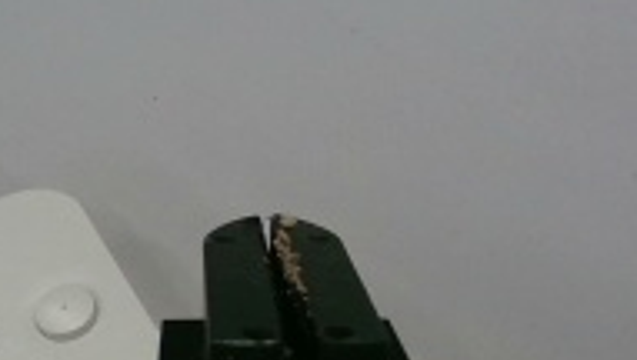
Report the point-to-point distance between pixel (x=58, y=335) and pixel (x=91, y=248). (in inches) A rough figure will do. Just the number. -> 1
Camera distance of pixel (x=58, y=335)? (in inches) A rough figure will do. Just the number. -> 6
From the camera's point of view, is pixel (x=125, y=355) or pixel (x=585, y=18) farther away? -> pixel (x=585, y=18)
Please tell me the depth of pixel (x=331, y=218) as seen from the camera. (in inches) A rough figure will do. Just the number. -> 9
So how far away from us is pixel (x=91, y=248) in this picture? (in inches) A rough figure will do. Just the number. -> 7
How far from the camera would you say pixel (x=445, y=5) is? (in inches) A rough figure will do. Just the number. -> 13
From this vantage point, how far off is pixel (x=485, y=185)? (in inches) A rough figure will do. Just the number. -> 10
distance from pixel (x=585, y=18) to pixel (x=445, y=5)? (in inches) A rough figure will do. Just the number. -> 2
